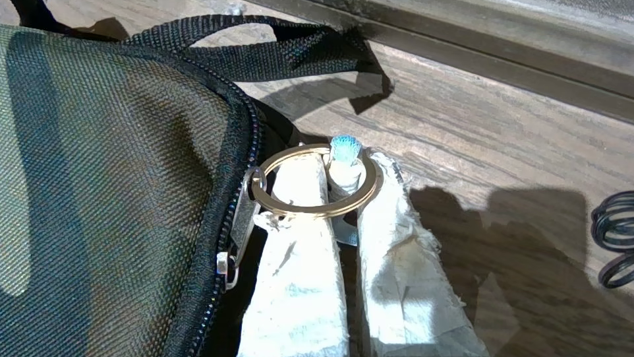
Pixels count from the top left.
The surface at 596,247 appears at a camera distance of 24.8 cm.
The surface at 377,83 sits 28.1 cm from the camera.
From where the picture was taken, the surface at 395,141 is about 27.9 cm away.
